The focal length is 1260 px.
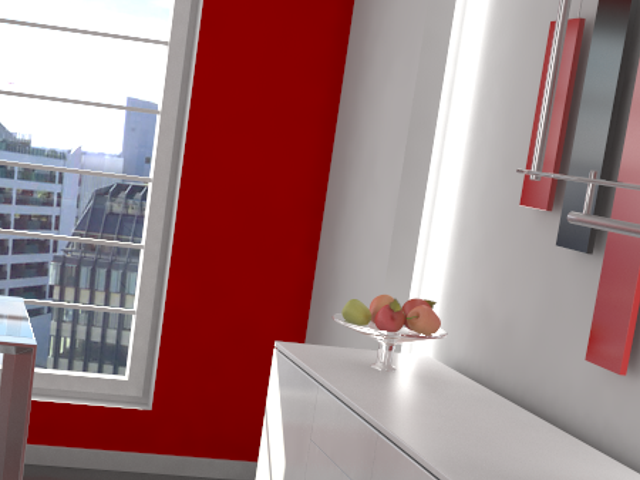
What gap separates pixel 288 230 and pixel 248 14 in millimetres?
985

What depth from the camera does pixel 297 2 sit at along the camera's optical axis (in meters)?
5.76

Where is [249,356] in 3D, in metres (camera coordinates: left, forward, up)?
(0.33, 5.89, -0.55)

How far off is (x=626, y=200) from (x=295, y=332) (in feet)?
8.27

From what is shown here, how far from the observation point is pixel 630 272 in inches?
142

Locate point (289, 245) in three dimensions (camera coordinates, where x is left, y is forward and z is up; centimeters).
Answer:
(14, 588, -3)

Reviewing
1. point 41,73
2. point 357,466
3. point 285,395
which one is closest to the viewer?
point 357,466

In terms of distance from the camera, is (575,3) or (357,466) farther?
(575,3)

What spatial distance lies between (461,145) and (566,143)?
85 cm

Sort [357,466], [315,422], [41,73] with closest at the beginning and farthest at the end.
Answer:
[357,466] < [315,422] < [41,73]

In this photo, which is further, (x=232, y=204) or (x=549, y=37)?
(x=232, y=204)

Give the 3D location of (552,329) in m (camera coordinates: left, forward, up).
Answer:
(-0.73, 4.11, -0.29)

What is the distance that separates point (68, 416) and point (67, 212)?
0.94m

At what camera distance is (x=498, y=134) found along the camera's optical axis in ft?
15.4

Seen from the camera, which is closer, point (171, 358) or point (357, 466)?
point (357, 466)

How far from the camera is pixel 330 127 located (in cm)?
587

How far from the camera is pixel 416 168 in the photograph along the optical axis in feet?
16.4

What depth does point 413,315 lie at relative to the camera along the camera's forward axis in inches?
170

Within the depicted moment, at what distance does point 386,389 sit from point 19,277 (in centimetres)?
229

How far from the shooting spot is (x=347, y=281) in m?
5.46

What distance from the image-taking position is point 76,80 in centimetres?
565

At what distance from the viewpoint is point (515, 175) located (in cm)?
451

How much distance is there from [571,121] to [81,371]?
269 centimetres
